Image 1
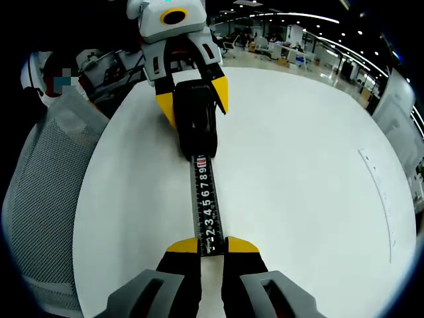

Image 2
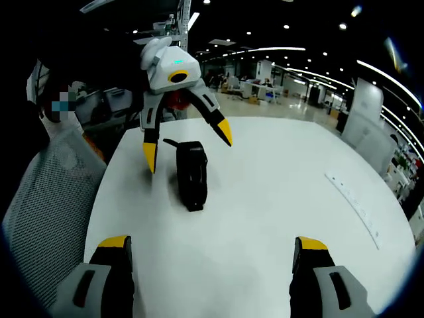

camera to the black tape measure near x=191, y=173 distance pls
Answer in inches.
The depth of the black tape measure near x=191, y=173 is 7.9 inches.
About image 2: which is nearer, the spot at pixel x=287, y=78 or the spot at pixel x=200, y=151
Of the spot at pixel x=287, y=78 and the spot at pixel x=200, y=151, nearest the camera position is the spot at pixel x=200, y=151.
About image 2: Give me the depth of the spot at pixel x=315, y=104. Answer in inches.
The distance between the lens and the spot at pixel x=315, y=104 is 158.2 inches.
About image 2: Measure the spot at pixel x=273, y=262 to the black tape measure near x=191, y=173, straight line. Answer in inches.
distance from the spot at pixel x=273, y=262 to the black tape measure near x=191, y=173 is roughly 6.8 inches
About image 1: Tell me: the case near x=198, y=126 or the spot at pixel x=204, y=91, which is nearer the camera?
Of the spot at pixel x=204, y=91 and the case near x=198, y=126, the one nearer the lens is the spot at pixel x=204, y=91.
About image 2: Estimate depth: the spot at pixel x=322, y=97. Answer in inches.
Relative to the camera, the spot at pixel x=322, y=97 sits at a depth of 144.7 inches.
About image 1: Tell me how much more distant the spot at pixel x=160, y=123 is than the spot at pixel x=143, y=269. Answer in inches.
The spot at pixel x=160, y=123 is more remote from the camera than the spot at pixel x=143, y=269 by 4.3 inches.
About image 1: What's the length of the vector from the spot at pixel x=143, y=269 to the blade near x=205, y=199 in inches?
A string stretched from the spot at pixel x=143, y=269 to the blade near x=205, y=199 would measure 4.1 inches.
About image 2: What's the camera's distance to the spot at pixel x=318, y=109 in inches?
The camera's distance to the spot at pixel x=318, y=109 comes out to 155.0 inches.
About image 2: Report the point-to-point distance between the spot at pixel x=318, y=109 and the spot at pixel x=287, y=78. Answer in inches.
From the spot at pixel x=318, y=109 to the spot at pixel x=287, y=78 it is 68.1 inches.
